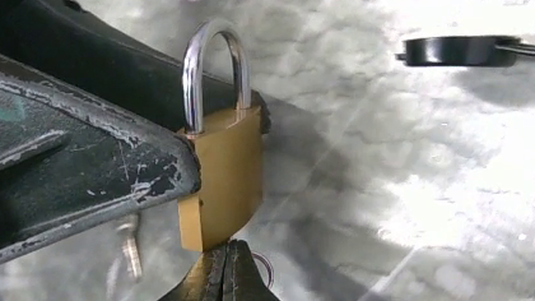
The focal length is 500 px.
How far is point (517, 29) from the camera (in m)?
0.112
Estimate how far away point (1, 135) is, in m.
0.132
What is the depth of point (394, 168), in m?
0.134
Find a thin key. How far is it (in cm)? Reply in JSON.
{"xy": [129, 227], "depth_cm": 23.9}
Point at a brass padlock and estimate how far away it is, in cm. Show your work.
Pixel: (226, 138)
Opposite edges: (220, 19), (220, 242)
Size in the image = 242 - 19 = 223 px
Physical size ≈ 5.8 cm
Distance from the camera = focal length * physical size / size in the image = 500 * 5.8 / 223 = 13.0 cm
